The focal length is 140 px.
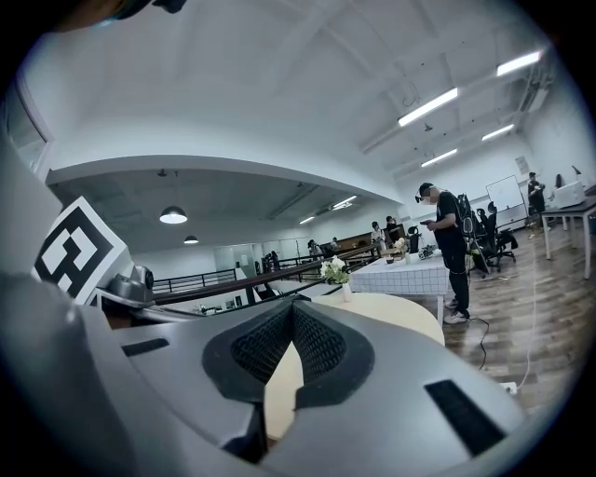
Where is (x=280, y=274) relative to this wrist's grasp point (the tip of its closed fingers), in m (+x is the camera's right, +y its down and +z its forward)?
(-0.133, 0.333, 1.209)

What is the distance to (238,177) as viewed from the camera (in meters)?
3.46

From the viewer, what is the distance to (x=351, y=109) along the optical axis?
6.811 ft

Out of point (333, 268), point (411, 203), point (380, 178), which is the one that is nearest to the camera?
point (333, 268)

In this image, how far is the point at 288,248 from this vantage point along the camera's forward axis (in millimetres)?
6503

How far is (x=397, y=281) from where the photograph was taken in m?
1.16

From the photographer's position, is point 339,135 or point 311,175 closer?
point 311,175

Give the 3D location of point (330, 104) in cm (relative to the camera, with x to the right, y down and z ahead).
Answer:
(62.5, -233.0, 197.8)

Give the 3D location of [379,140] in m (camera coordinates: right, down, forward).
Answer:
(2.055, -2.297, 2.779)

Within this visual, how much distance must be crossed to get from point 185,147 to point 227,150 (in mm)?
398

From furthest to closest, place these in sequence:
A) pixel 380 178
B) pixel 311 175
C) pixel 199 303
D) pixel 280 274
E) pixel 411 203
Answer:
pixel 199 303 > pixel 411 203 > pixel 380 178 > pixel 311 175 > pixel 280 274

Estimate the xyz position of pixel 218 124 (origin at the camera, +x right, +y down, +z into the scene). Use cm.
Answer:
(-83.4, -118.8, 118.7)

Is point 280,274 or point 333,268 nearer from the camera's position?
point 333,268

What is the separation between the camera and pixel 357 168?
270.9cm

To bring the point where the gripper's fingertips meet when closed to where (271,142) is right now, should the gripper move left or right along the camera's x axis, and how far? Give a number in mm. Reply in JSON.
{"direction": "left", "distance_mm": 286}

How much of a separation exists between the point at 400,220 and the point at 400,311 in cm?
550.0

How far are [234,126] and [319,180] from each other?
1332 mm

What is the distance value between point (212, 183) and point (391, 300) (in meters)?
4.28

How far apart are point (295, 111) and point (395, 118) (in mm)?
2265

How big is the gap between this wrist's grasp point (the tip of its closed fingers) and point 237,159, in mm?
1483

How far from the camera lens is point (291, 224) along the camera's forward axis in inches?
265.38

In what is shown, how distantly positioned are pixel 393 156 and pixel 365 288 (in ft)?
14.07

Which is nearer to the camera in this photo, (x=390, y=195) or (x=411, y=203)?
(x=390, y=195)

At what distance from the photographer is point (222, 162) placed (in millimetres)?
1206

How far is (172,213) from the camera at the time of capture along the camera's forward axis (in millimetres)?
1987

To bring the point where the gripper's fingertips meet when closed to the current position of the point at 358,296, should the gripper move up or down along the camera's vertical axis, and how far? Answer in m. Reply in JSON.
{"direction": "down", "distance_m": 0.382}

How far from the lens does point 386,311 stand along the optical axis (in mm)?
593
